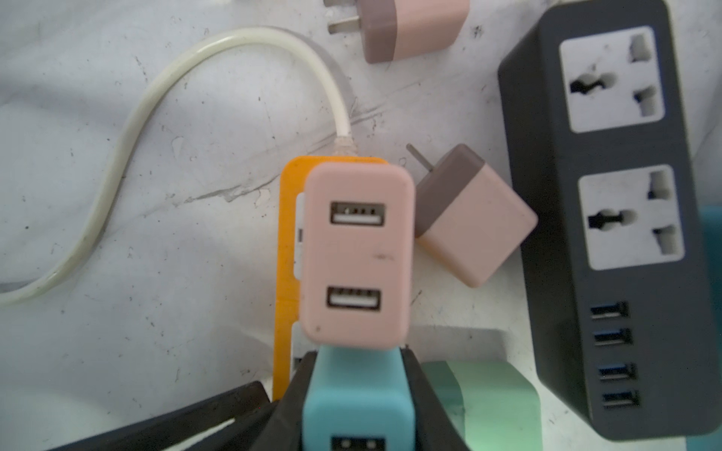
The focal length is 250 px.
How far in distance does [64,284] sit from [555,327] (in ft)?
0.841

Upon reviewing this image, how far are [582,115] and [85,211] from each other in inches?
9.77

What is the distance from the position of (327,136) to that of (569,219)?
0.112m

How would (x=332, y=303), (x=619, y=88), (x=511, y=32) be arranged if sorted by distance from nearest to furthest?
(x=332, y=303) → (x=619, y=88) → (x=511, y=32)

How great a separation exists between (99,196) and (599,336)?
0.246 metres

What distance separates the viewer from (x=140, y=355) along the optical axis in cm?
14.2

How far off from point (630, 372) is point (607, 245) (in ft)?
0.152

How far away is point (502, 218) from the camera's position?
10.3cm

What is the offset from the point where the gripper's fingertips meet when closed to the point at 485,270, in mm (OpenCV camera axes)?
(54, -30, 10)

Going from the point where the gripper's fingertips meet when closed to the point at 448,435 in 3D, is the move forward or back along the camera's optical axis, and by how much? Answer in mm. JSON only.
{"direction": "back", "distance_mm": 37}

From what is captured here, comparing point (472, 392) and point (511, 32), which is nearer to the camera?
point (472, 392)

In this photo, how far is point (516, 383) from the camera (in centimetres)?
10.7

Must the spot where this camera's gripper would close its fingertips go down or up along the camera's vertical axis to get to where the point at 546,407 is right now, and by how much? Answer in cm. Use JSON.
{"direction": "down", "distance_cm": 3.8}

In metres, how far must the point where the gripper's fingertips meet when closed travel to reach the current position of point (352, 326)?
0.044

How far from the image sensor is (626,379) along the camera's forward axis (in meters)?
0.096

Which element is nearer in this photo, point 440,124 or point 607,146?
point 607,146

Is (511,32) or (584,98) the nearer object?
(584,98)

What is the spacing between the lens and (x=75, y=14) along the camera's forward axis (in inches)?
5.76

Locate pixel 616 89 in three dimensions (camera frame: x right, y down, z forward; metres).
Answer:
(0.099, -0.046, 0.097)

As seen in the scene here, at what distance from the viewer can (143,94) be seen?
0.467ft

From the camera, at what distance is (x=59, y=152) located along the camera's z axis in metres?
0.146

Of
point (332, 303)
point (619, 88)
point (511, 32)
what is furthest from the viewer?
point (511, 32)

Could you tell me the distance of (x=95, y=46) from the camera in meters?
0.145

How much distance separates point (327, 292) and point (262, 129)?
0.354 ft

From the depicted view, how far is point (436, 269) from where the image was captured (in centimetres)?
13.1

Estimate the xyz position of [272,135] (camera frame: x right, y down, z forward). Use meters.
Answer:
(-0.046, -0.042, 0.137)

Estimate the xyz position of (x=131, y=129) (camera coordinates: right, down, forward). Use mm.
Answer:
(-126, -47, 143)
